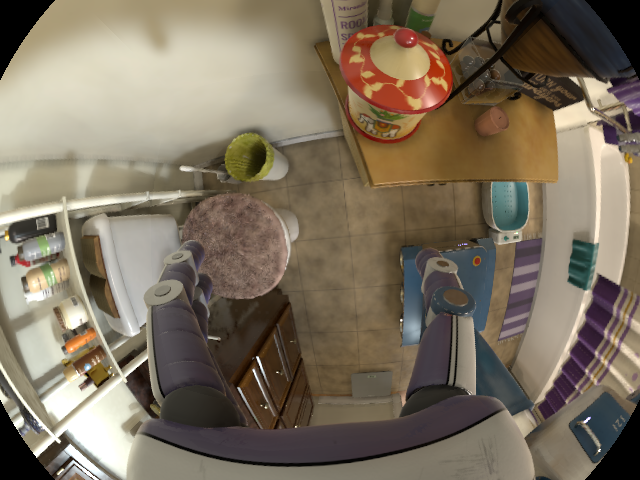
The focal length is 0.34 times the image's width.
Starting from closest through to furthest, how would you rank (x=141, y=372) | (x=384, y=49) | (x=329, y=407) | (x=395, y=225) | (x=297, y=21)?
(x=384, y=49)
(x=297, y=21)
(x=141, y=372)
(x=395, y=225)
(x=329, y=407)

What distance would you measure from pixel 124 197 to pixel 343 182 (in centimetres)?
98.0

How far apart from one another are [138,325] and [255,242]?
51.6cm

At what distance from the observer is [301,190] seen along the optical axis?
44.82 inches

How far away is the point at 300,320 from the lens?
1.305 metres

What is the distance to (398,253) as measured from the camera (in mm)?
1123

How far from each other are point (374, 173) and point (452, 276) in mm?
295

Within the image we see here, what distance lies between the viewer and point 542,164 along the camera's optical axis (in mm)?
277

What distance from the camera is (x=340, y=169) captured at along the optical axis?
1.083 meters

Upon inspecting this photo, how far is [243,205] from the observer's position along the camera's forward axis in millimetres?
659

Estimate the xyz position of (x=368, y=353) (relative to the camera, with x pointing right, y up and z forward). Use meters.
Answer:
(0.325, -0.761, 1.283)

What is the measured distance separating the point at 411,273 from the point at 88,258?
1.282m

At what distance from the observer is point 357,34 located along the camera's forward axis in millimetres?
174

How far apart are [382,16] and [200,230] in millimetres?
791

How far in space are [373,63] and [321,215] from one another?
98.0 cm

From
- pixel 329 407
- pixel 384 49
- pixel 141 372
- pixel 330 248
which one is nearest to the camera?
pixel 384 49

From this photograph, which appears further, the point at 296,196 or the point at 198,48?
the point at 296,196

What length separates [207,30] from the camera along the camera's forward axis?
210 mm

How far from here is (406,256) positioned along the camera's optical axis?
3.074 ft

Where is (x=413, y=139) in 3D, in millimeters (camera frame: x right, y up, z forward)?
(166, 179, 330)

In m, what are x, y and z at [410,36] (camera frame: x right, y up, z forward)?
(0.083, 0.188, 0.122)

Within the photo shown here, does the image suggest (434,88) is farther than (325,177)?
No
